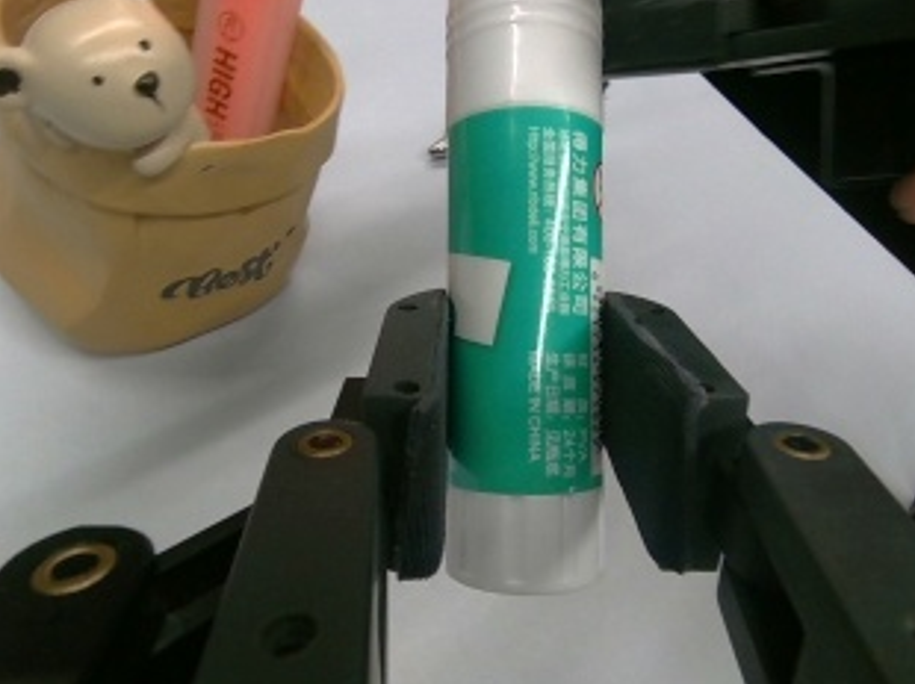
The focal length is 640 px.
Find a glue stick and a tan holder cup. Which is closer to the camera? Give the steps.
Glue stick: pixel (520, 30), depth ≈ 8.8 cm
Tan holder cup: pixel (143, 257), depth ≈ 15.0 cm
Comparison: 8.8 < 15.0
Closer to the camera: glue stick
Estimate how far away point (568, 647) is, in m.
0.190
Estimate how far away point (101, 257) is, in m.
0.148
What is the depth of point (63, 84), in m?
0.108
